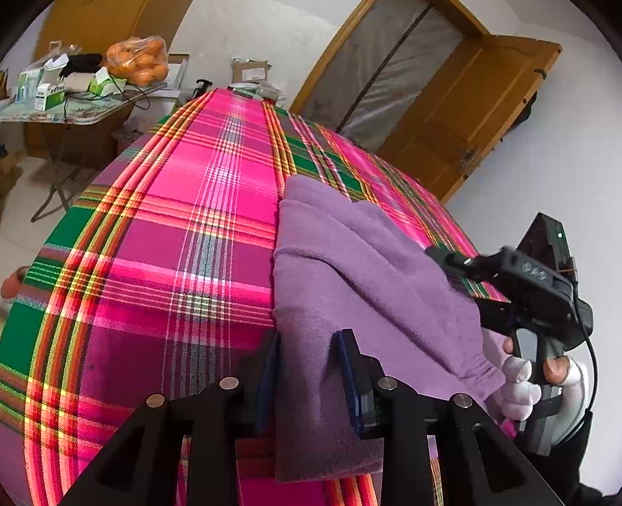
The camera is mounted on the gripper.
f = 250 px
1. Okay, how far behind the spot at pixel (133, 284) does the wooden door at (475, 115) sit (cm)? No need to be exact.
89 cm
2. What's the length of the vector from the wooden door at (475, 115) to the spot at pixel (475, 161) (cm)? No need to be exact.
34 cm
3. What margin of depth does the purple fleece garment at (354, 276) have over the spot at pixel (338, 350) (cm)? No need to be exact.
4 cm
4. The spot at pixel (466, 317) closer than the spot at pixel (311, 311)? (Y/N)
N
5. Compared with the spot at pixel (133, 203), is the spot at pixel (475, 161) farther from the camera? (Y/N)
Y
